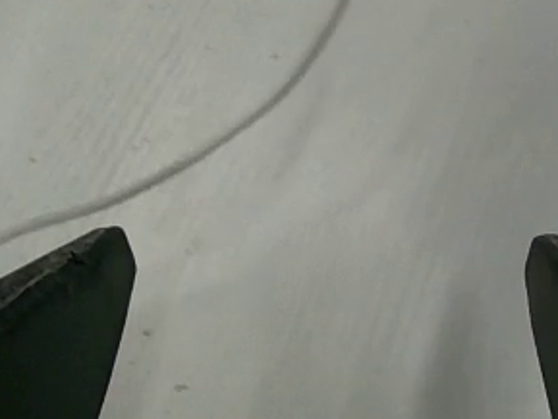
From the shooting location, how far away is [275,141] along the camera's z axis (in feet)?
0.791

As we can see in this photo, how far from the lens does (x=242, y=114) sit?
0.808 ft

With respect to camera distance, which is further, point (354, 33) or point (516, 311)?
point (354, 33)

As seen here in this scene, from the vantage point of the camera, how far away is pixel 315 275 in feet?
0.743

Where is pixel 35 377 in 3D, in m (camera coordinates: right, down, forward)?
(-0.035, 0.024, 0.114)

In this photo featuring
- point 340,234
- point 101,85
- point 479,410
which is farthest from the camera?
point 101,85

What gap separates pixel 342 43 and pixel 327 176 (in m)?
0.046

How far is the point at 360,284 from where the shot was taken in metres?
0.223

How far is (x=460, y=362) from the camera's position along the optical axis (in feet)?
0.690

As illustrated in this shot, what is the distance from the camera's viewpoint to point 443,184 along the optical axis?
0.739 feet

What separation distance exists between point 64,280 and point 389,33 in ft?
0.504

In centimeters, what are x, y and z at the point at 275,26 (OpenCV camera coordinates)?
(-0.1, -6.2, 25.3)

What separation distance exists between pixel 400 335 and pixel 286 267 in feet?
0.129

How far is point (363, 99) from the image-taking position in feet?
0.782

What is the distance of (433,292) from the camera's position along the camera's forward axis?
0.217 meters

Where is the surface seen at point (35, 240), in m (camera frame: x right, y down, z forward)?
(-0.077, 0.009, 0.250)

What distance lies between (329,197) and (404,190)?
2.3 cm

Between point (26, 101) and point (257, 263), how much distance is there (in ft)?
0.334

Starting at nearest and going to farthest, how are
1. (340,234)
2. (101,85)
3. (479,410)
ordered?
1. (479,410)
2. (340,234)
3. (101,85)

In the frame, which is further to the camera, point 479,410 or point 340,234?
point 340,234

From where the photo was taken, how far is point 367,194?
0.230 meters
